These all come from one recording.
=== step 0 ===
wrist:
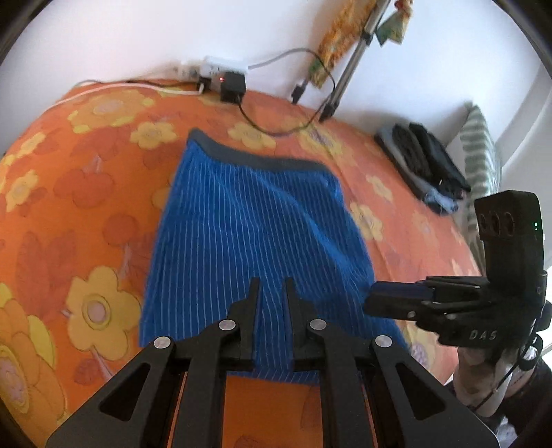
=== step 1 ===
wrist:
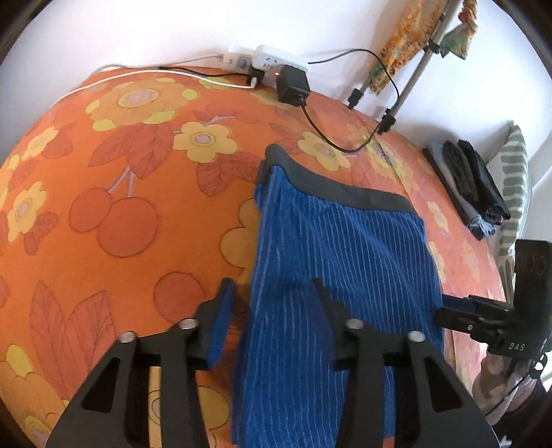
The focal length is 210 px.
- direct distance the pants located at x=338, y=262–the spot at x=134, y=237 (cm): 14.4
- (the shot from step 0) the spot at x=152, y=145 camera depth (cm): 21.1
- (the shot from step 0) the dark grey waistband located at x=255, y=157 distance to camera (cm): 23.7
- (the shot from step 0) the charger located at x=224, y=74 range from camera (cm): 31.8
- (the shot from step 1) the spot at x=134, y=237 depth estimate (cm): 12.1
